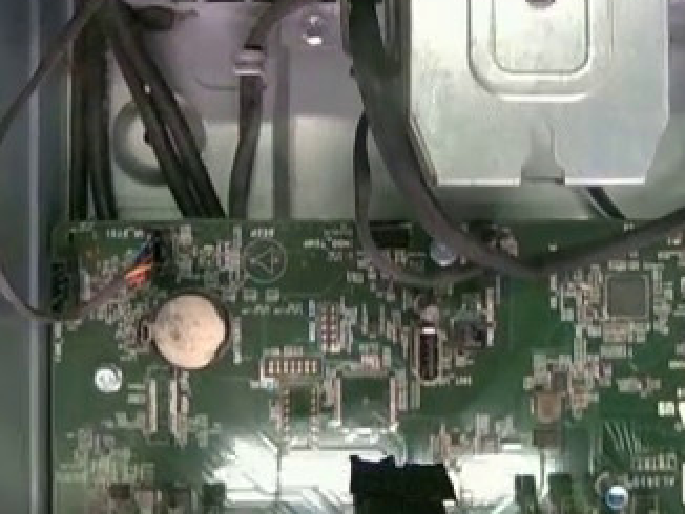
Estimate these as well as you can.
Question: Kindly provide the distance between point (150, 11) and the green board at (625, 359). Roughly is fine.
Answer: 172 mm

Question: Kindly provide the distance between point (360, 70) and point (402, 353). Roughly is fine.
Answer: 101 mm

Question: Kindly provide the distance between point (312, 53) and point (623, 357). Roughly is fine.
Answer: 128 mm

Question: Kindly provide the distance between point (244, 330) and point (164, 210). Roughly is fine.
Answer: 46 mm

